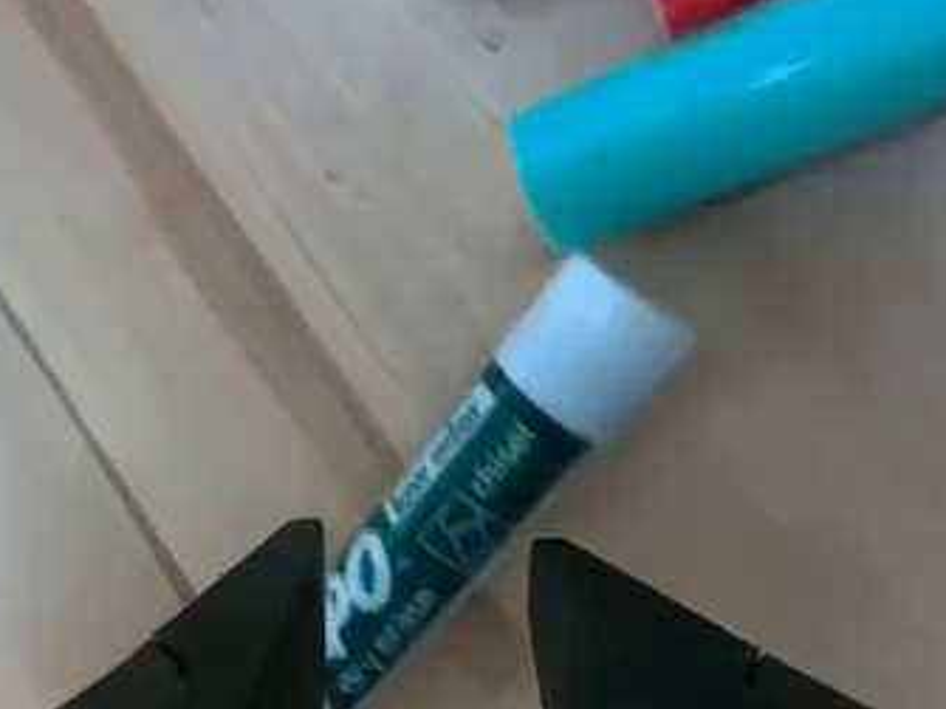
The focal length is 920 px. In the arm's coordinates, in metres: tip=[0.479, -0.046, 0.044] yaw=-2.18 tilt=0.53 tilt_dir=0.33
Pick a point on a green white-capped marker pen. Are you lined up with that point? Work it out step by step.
Green white-capped marker pen: pixel (475, 509)
Going straight down, the gripper lands at: (460, 556)
Gap right in the image ≈ 0.003 m
Gap up in the image ≈ 0.007 m
Image right, in the arm's axes = (cos(yaw), sin(yaw)) = (cos(-2.18), sin(-2.18)) = (-0.572, -0.820)
Image up, in the arm's axes = (-sin(yaw), cos(yaw)) = (0.820, -0.572)
Move = gap right × image right + gap up × image up = 0.003 × (-0.572, -0.820) + 0.007 × (0.820, -0.572) = (0.004, -0.006) m
Goal = tip + move = (0.479, -0.046) + (0.004, -0.006) = (0.483, -0.052) m
Distance to move = √(0.004² + (-0.006)²) = 0.007 m
Lined up (within 0.02 m)? 0.007 < 0.02, so yes
